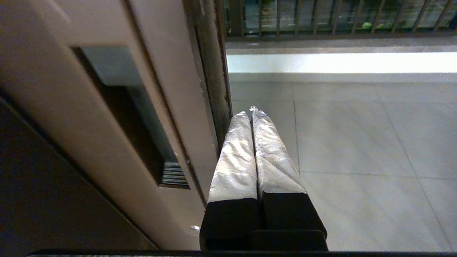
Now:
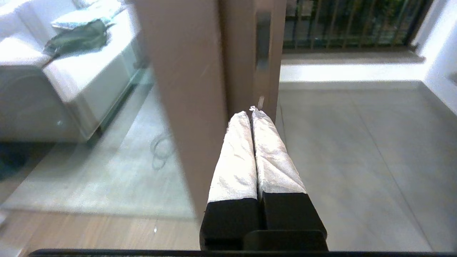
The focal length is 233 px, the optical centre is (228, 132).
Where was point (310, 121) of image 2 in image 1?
[328, 121]
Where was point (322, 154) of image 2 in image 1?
[340, 162]
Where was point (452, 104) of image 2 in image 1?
out of view
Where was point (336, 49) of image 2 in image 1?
[364, 34]
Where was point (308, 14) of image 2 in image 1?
out of view
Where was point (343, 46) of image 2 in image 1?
[372, 31]
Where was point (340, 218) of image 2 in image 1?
[357, 245]
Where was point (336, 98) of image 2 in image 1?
[361, 93]
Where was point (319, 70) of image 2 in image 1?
[341, 59]
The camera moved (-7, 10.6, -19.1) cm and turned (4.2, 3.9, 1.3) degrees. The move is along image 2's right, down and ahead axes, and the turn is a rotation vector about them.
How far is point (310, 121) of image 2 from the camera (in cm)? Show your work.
Match in image 1: (328, 121)
Lens distortion: small
Without the rotation = (328, 121) rotated by (-4.2, -3.9, -1.3) degrees = (310, 136)
Parallax in y = 136 - 121 = 15 px
Pixels from centre = 136 - 132 = 4 px
Depth = (focal length * move down - pixels from centre * move ahead) / parallax = (233 * 10.6 - 4 * (-19.1)) / 15 = (2469.8 - (-76.4)) / 15 = 2546.2 / 15 = 169.7 cm
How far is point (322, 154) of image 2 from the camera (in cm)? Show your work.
Match in image 1: (340, 162)
Lens distortion: small
Without the rotation = (340, 162) rotated by (-4.2, -3.9, -1.3) degrees = (323, 176)
Parallax in y = 176 - 154 = 22 px
Pixels from centre = 176 - 132 = 44 px
Depth = (focal length * move down - pixels from centre * move ahead) / parallax = (233 * 10.6 - 44 * (-19.1)) / 22 = (2469.8 - (-840.4)) / 22 = 3310.2 / 22 = 150.5 cm
